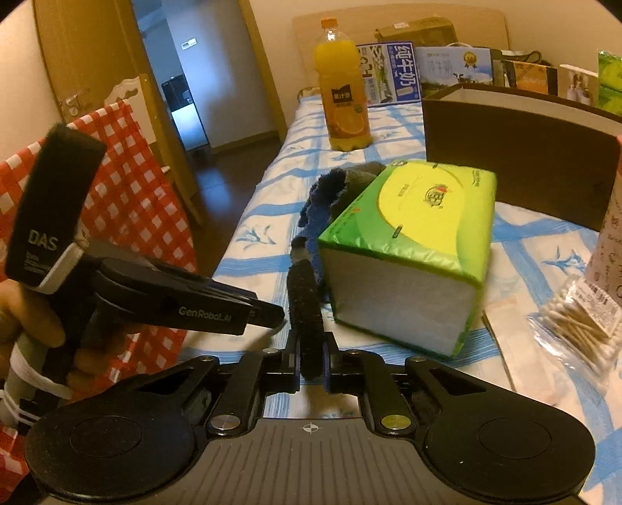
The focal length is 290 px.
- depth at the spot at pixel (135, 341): 21.0 in
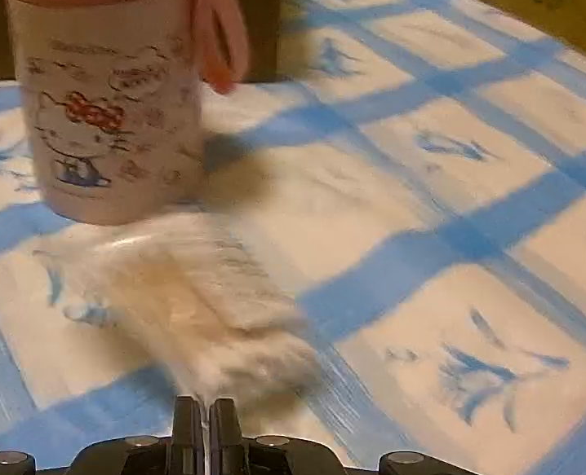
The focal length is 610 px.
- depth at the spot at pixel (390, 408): 8.4 in
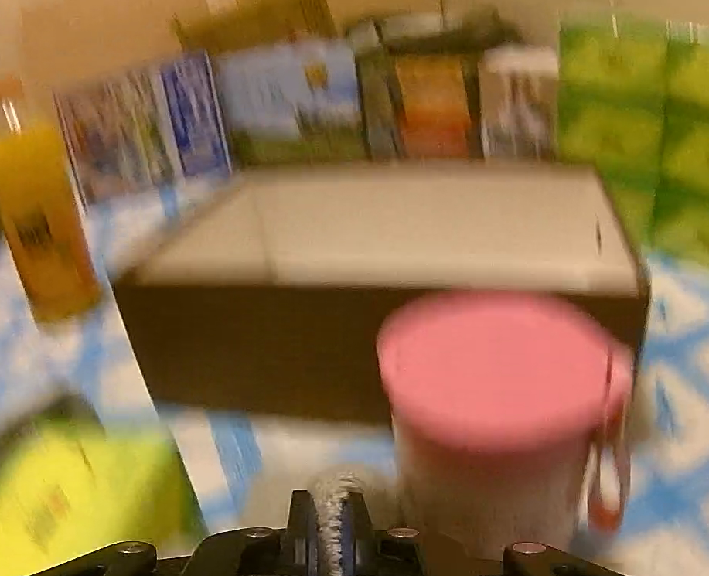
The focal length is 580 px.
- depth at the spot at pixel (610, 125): 22.7 in
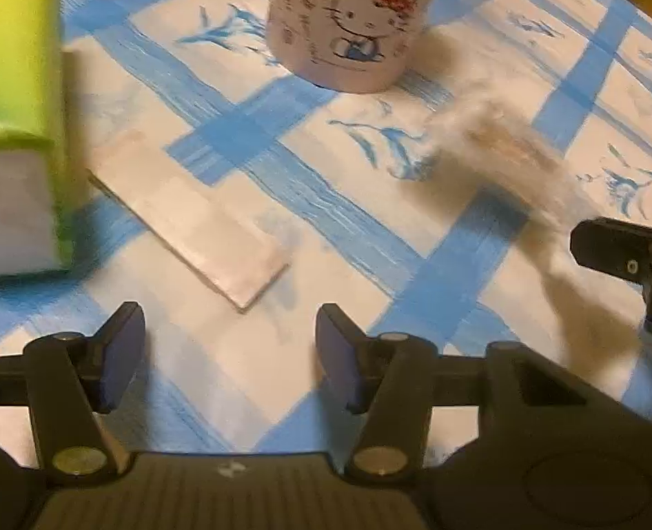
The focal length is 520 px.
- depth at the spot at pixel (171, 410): 6.4 in
